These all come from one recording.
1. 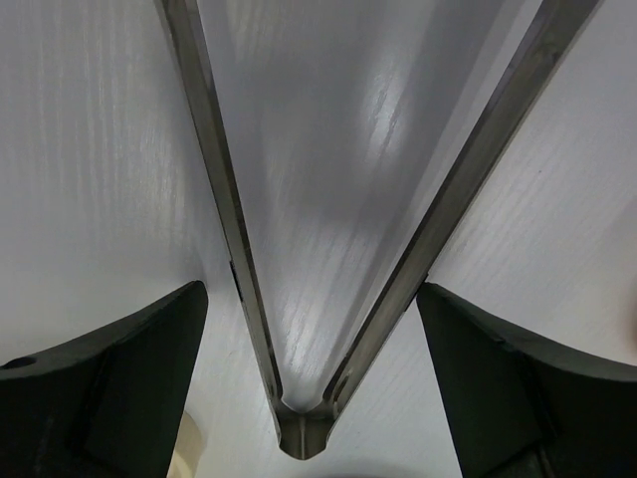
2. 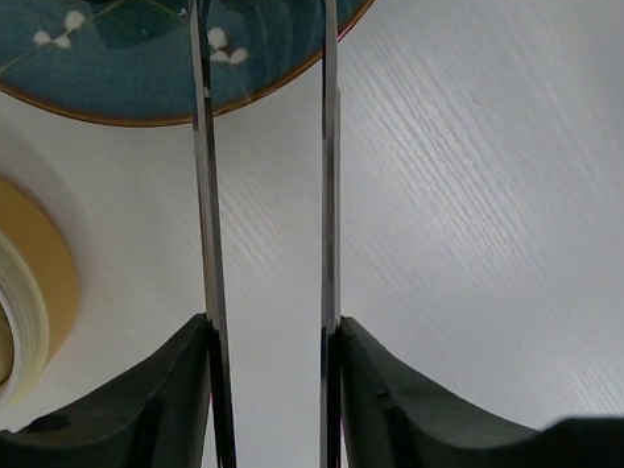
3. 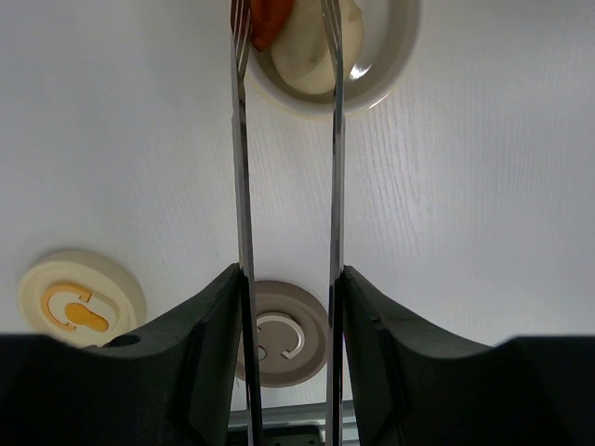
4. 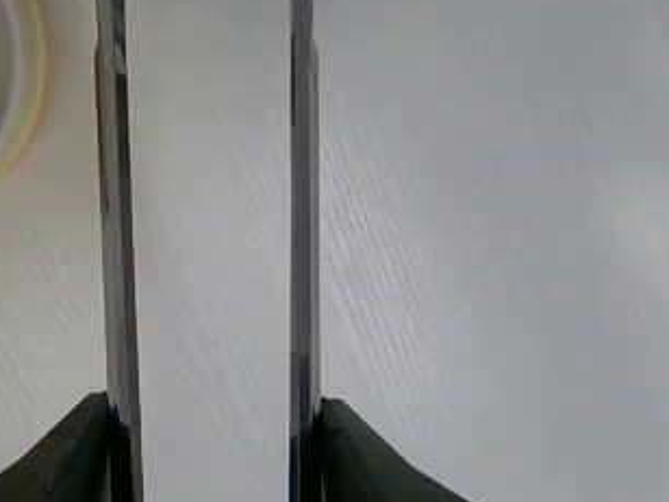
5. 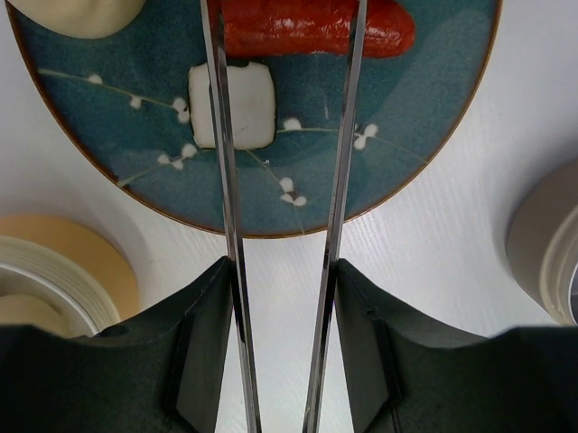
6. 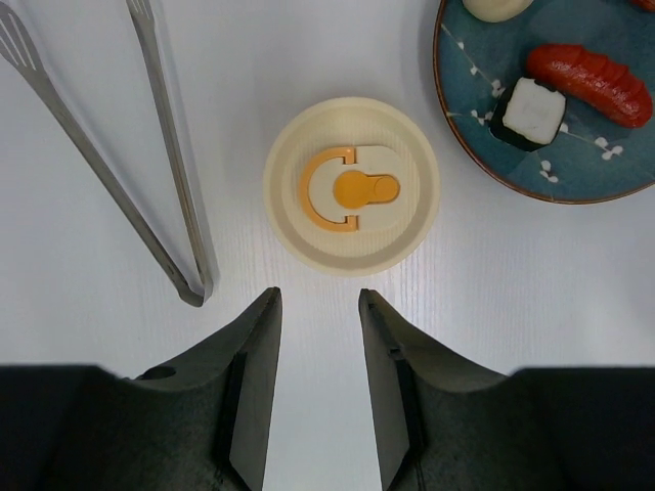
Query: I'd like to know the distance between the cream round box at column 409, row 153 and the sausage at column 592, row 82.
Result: 13.8 centimeters
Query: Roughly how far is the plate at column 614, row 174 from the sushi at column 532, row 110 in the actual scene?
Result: 8.2 centimeters
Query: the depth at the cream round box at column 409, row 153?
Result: 25.8 centimeters
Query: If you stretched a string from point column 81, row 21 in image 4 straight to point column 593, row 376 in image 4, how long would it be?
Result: 25.7 centimeters
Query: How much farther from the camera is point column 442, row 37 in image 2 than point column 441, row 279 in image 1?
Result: 6.0 centimeters
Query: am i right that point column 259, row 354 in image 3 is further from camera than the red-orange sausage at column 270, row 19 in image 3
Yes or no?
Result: yes
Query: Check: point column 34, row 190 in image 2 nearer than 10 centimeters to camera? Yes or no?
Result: no
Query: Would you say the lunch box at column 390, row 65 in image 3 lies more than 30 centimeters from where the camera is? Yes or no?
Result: no
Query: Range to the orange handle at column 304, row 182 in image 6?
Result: 25.8 centimeters
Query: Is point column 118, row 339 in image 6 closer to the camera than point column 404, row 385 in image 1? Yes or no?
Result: no
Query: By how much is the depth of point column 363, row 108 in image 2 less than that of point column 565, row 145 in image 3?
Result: 5.3 centimeters
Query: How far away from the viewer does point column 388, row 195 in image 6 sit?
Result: 25.7 centimeters
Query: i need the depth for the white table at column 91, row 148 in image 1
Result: 11.9 centimeters
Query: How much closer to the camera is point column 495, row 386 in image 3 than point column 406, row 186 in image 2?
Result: 19.2 centimeters
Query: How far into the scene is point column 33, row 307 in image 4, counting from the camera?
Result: 32.7 centimeters
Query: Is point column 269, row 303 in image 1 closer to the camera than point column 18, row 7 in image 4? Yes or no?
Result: yes
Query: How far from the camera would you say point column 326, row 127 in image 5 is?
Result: 19.1 centimeters
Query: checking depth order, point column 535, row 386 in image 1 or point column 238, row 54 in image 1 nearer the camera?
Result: point column 535, row 386 in image 1
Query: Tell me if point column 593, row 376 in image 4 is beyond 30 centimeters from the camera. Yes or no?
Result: yes
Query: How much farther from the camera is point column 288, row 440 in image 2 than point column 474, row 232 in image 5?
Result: 4.8 centimeters
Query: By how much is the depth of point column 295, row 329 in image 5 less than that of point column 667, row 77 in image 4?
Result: 10.1 centimeters
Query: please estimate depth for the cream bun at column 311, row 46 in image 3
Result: 20.7 centimeters
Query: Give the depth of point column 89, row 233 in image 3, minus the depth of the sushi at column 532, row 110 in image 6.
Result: 5.2 centimeters
